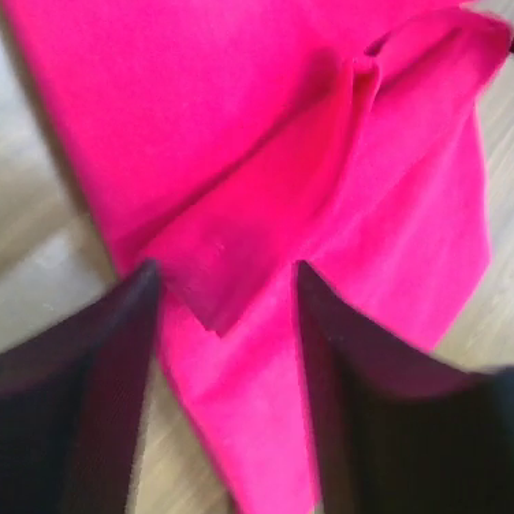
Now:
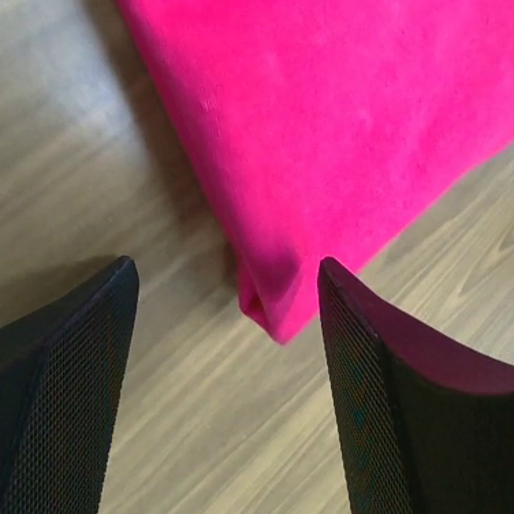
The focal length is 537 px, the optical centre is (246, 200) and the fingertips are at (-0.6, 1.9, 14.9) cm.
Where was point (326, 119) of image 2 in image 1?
[295, 419]
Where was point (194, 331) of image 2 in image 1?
out of view
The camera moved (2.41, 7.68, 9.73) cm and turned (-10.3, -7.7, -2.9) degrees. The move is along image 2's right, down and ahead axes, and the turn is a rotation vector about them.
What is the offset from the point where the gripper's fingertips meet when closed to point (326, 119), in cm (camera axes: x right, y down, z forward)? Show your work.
Same point in image 1: (295, 419)
Lens distortion: small
Corrected for the turn = (295, 419) rotated by (10.3, 7.7, 2.9) degrees = (356, 320)
Disparity in y = 320 - 119 = 201 px
Pixels from centre = 320 - 200 = 120 px
Depth = (focal length * move down - pixels from centre * move ahead) / disparity = (537 * 7.68 - 120 * 9.73) / 201 = (4124.16 - 1167.6) / 201 = 2956.56 / 201 = 14.7 cm
Right of the camera = (x - centre x) * depth / focal length = (326 - 246) * 14.7 / 537 = 2.2 cm
Down from the camera = (y - centre y) * depth / focal length = (119 - 200) * 14.7 / 537 = -2.2 cm
From the fingertips = (right, down, depth) - fingertips = (2.2, -2.2, 14.7) - (-0.6, 1.9, 14.9) = (2.8, -4.1, -0.2) cm
Would closing now pinch that exact spot? no
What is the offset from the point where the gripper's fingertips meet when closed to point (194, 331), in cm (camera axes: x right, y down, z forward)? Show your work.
Same point in image 1: out of view, so can't triangulate
Depth by eye ≈ 17.6 cm
Right of the camera = (x - centre x) * depth / focal length = (194 - 246) * 17.6 / 537 = -1.7 cm
Down from the camera = (y - centre y) * depth / focal length = (331 - 200) * 17.6 / 537 = 4.3 cm
From the fingertips = (right, down, depth) - fingertips = (-1.7, 4.3, 17.6) - (-0.6, 1.9, 14.9) = (-1.1, 2.4, 2.7) cm
Would closing now pinch that exact spot? no
